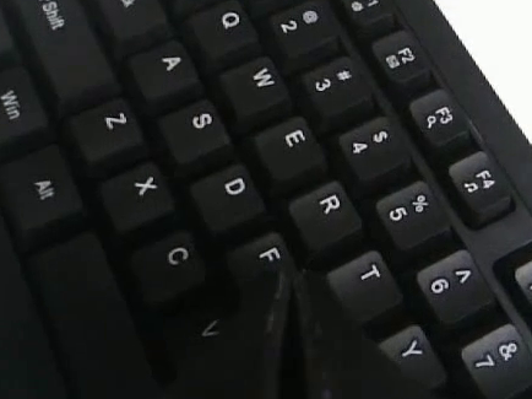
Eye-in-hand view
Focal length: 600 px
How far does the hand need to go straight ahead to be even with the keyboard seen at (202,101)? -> ~1.9 inches
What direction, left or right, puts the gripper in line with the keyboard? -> left
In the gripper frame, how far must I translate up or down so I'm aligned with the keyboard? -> 1.5 inches up
